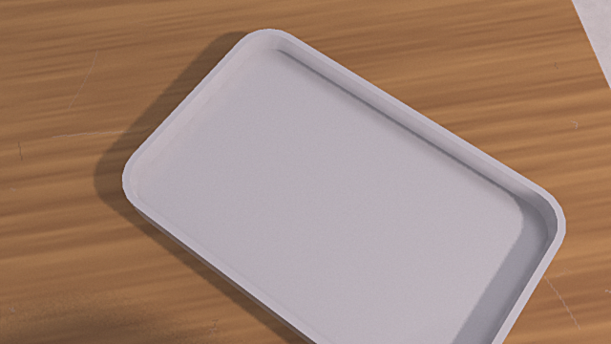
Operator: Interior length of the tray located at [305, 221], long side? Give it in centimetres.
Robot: 16.2
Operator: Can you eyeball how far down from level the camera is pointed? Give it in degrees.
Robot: 66
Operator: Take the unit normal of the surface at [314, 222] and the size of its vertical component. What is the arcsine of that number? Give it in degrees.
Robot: 90
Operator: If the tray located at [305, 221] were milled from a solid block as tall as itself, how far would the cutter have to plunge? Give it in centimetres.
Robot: 1.2
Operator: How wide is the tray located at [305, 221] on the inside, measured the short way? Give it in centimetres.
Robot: 10.2
